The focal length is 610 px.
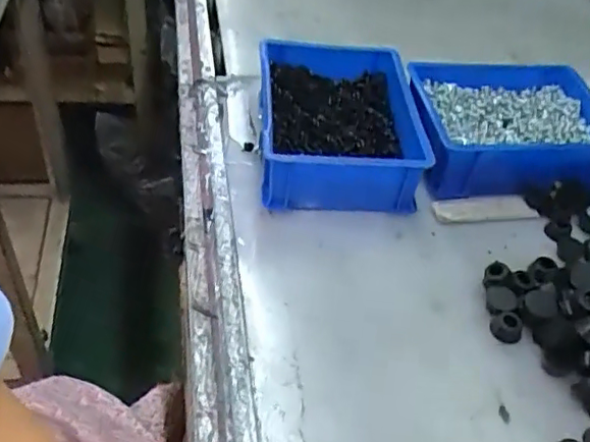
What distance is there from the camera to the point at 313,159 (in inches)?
19.90

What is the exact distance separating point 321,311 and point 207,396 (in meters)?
0.110

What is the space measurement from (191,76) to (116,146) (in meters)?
0.799

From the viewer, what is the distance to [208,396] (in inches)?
16.14

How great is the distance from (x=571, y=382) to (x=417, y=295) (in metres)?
0.129

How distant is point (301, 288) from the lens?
48.9 centimetres

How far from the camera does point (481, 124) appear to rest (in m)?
0.625

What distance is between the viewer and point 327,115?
612 mm

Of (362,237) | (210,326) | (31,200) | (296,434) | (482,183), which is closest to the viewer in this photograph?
(296,434)

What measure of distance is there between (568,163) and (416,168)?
6.64 inches

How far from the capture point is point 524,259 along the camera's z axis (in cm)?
53.2

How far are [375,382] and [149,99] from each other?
1.097m

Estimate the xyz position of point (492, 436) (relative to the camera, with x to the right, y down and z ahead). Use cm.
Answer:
(13.4, 14.6, 40.4)

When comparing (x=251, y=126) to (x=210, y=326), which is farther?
(x=251, y=126)

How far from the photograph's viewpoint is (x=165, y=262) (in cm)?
150.8

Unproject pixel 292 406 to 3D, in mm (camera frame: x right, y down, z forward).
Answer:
(-1, 125, 410)

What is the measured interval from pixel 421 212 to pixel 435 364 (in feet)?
0.536

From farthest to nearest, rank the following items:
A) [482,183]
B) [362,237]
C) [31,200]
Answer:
[31,200]
[482,183]
[362,237]

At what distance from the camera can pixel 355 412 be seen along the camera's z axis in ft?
1.320

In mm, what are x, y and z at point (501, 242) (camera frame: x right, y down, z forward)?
(190, 20, 548)

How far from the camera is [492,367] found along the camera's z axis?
1.462 ft

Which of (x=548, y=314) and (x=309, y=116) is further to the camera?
(x=309, y=116)

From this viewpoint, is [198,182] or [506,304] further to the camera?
[198,182]
